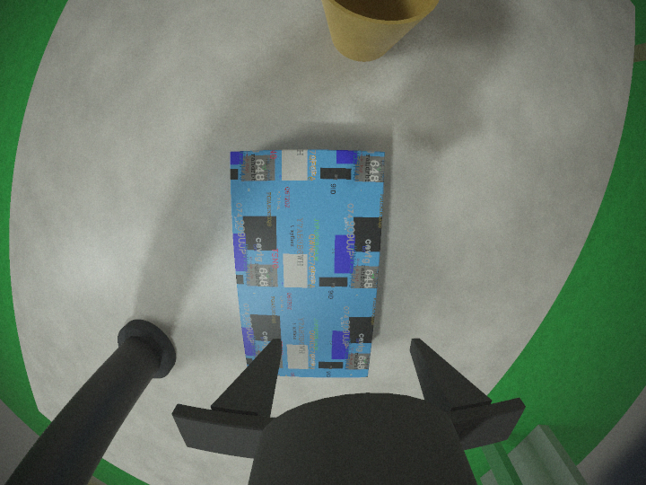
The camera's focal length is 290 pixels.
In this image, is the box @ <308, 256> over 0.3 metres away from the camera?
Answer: No.
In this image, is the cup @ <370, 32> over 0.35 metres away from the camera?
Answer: No.
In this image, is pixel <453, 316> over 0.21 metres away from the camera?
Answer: Yes.
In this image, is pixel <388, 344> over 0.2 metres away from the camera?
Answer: Yes.
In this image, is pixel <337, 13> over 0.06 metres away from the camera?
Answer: Yes.
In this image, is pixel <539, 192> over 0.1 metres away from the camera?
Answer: Yes.
